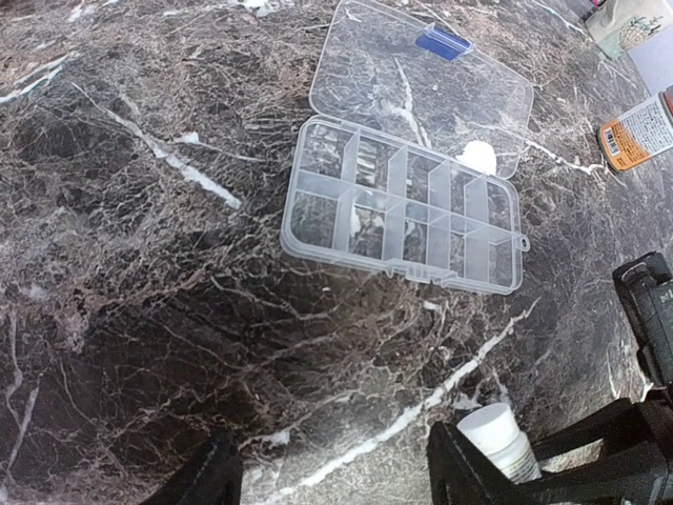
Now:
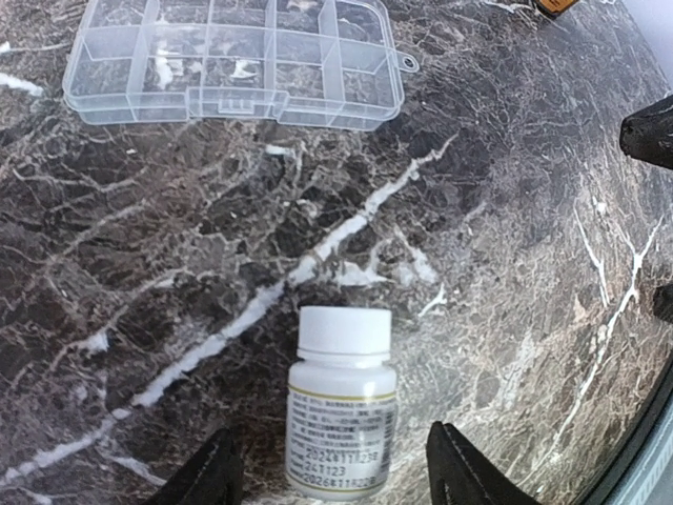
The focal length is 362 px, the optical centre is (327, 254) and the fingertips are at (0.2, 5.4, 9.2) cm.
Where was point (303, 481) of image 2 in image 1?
out of view
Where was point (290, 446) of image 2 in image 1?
out of view
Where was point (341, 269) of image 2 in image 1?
[457, 398]
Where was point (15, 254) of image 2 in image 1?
[209, 355]
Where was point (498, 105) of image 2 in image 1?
[570, 269]
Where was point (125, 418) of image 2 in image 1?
[290, 494]
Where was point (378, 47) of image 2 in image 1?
[507, 233]
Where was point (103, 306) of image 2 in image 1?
[291, 411]
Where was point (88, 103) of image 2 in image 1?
[310, 251]
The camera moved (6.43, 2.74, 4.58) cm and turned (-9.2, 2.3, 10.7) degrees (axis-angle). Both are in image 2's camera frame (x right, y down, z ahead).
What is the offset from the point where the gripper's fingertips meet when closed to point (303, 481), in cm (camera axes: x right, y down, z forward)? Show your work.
Same point in image 1: out of view, so can't triangulate
Depth by eye ≈ 9.1 cm
Right of the camera ≈ -0.7 cm
Down from the camera ≈ 6.6 cm
From the fingertips = (right, down, depth) − fingertips = (-0.7, 6.6, 9.1) − (0.2, 5.4, 9.2) = (-0.9, 1.2, -0.1) cm
Between the fingers? maybe
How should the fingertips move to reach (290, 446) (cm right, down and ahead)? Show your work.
Same point in image 1: out of view, so can't triangulate
Depth by eye ≈ 9.7 cm
Right of the camera ≈ -1.1 cm
Down from the camera ≈ 5.7 cm
From the fingertips = (right, down, depth) − fingertips = (-1.1, 5.7, 9.7) − (0.2, 5.4, 9.2) = (-1.3, 0.3, 0.5) cm
Between the fingers? yes
